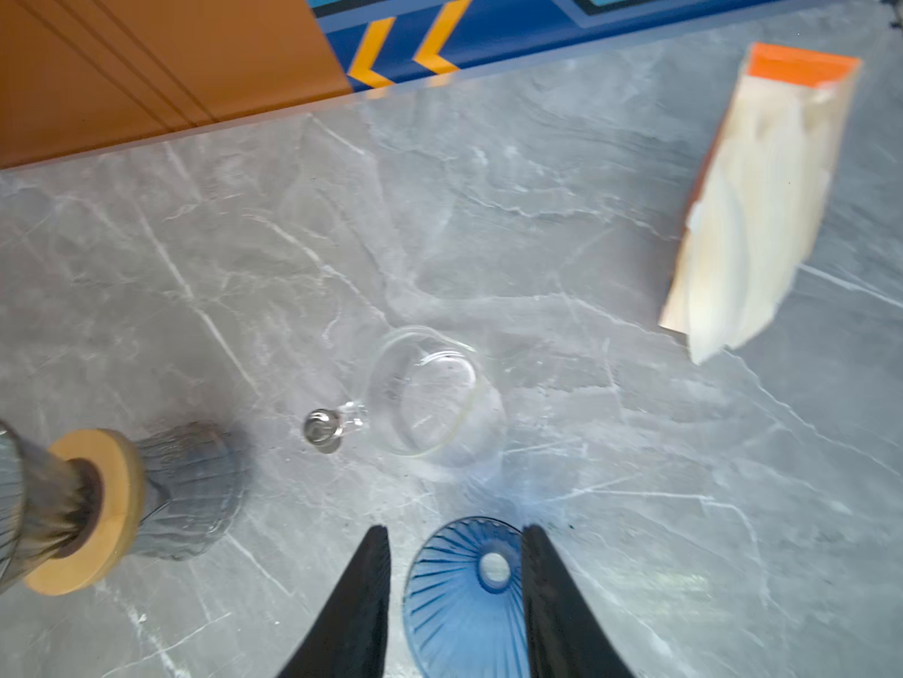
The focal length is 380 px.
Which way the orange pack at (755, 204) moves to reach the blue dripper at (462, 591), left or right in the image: left.
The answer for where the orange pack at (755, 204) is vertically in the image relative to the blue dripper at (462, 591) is up.
